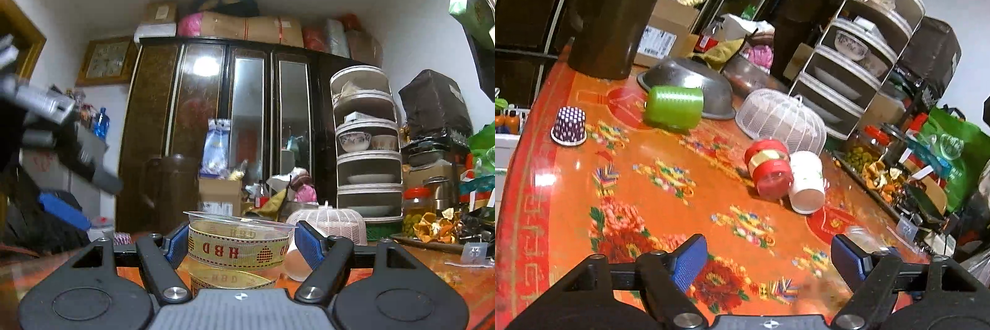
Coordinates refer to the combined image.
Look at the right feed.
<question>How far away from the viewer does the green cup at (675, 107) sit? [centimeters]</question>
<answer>About 39.2 centimeters.</answer>
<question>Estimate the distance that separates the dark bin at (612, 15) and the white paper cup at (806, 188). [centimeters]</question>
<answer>About 47.5 centimeters.</answer>
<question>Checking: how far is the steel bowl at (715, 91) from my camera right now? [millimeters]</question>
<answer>About 560 millimeters.</answer>
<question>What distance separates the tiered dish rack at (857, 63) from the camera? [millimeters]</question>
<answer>About 695 millimeters.</answer>
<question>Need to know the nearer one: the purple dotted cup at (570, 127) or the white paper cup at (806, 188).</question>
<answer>The purple dotted cup.</answer>
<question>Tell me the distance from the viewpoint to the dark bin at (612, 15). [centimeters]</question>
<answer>About 39.2 centimeters.</answer>
